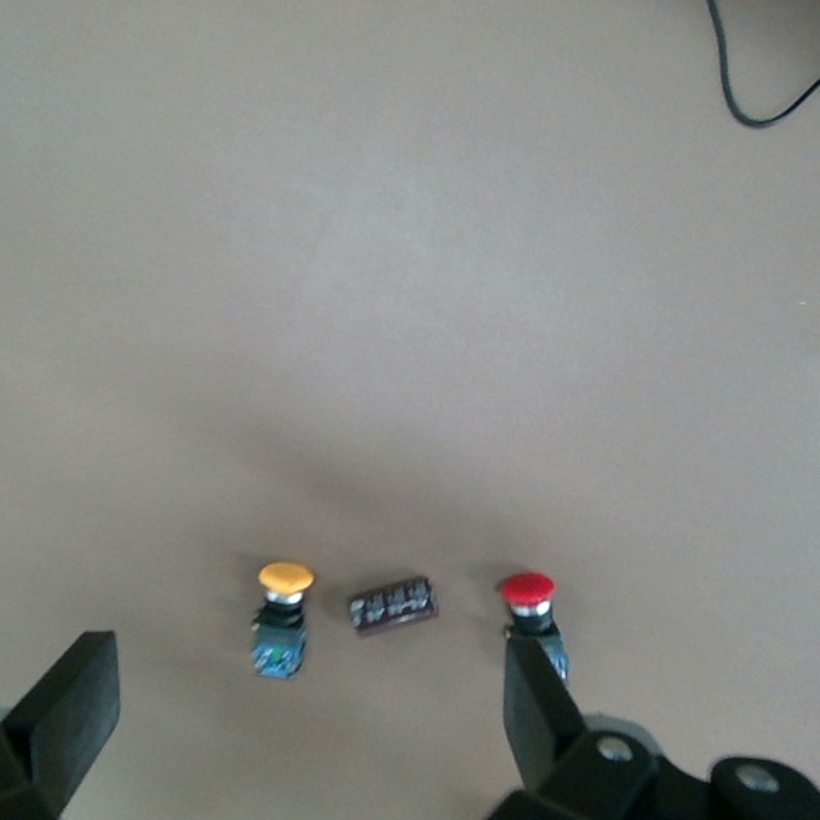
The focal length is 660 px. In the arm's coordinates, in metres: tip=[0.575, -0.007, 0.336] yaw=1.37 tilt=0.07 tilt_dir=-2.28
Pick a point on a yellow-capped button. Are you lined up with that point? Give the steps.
Yellow-capped button: pixel (286, 579)
Going straight down, the gripper lands at: (368, 454)
Gap right in the picture ~ -0.060 m
Gap up in the picture ~ -0.088 m
Picture right, in the arm's axes = (cos(yaw), sin(yaw)) = (cos(1.37), sin(1.37)) = (0.199, 0.980)
Picture up, in the arm's axes = (-sin(yaw), cos(yaw)) = (-0.980, 0.199)
Move = gap right * picture right + gap up * picture up = -0.060 * (0.199, 0.980) + (-0.088) * (-0.980, 0.199) = (0.074, -0.076) m
New position = tip + move = (0.575, -0.007) + (0.074, -0.076) = (0.649, -0.083) m
Distance to move = sqrt(0.074**2 + (-0.076)**2) = 0.106 m
Lined up (within 0.02 m)? 0.106 >= 0.02, so no
